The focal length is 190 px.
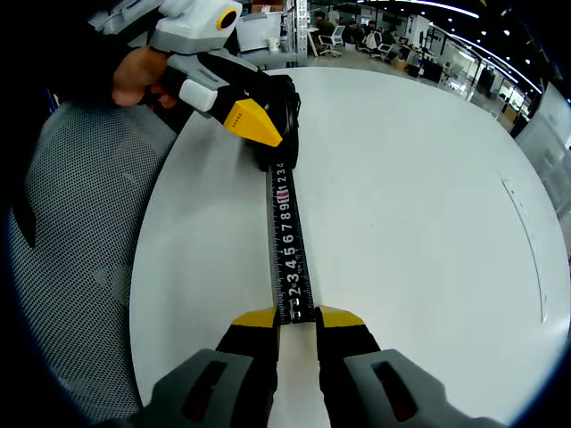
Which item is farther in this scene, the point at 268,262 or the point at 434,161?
the point at 434,161

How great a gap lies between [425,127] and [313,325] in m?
0.344

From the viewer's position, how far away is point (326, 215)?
6.43 inches

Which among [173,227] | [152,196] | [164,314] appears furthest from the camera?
[152,196]

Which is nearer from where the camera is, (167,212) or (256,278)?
(256,278)

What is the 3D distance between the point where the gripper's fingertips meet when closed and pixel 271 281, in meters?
0.027

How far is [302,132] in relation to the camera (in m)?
0.226

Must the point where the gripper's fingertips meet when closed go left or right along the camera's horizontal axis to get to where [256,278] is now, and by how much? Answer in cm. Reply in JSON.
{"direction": "left", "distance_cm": 3.1}

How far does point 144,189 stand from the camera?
20.5 cm

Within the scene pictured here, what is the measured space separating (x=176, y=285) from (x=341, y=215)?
0.524ft

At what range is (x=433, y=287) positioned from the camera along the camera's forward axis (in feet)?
0.403

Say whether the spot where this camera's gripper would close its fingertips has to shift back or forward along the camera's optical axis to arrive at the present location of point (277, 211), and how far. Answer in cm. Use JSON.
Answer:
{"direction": "forward", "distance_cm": 2.3}

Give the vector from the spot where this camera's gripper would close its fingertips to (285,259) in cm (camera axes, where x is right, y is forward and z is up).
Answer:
(-0.9, 0.1, 3.5)

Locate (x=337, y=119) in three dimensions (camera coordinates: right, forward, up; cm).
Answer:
(6.5, 24.1, 14.3)

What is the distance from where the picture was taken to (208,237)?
159mm

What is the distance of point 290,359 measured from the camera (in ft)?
0.351

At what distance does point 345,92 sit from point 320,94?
2.23 inches

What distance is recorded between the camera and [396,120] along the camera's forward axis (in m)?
0.245

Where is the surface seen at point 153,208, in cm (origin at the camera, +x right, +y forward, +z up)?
(-16.3, 18.0, 1.3)

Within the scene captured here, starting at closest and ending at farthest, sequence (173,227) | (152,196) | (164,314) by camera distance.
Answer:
(164,314), (173,227), (152,196)

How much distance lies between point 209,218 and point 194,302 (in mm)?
79

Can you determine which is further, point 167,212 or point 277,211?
point 167,212

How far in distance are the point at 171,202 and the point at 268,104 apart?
147mm

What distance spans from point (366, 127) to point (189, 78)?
22.5 cm

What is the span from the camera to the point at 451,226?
5.87 inches

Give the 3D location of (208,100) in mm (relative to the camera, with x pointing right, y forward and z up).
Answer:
(-67, 118, 94)

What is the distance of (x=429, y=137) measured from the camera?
0.739 feet
